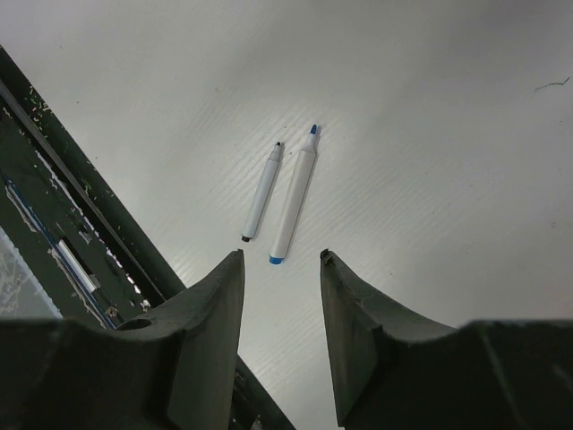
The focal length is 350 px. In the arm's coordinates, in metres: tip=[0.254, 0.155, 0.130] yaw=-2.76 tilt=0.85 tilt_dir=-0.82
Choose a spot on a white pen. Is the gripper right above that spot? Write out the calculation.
White pen: at (307, 154)
Going straight down, the gripper lands at: (344, 221)
Gap right in the picture ≈ -0.027 m
Gap up in the picture ≈ 0.049 m
Picture right, in the arm's axes = (cos(yaw), sin(yaw)) = (cos(-2.76), sin(-2.76)) = (-0.928, -0.372)
Picture up, in the arm's axes = (-sin(yaw), cos(yaw)) = (0.372, -0.928)
Move = gap right × picture right + gap up × picture up = -0.027 × (-0.928, -0.372) + 0.049 × (0.372, -0.928) = (0.043, -0.035) m
Goal = tip + move = (0.254, 0.155) + (0.043, -0.035) = (0.297, 0.120) m
Length of the move = √(0.043² + (-0.035)²) = 0.055 m
Lined up (within 0.02 m)? 0.055 ≥ 0.02, so no
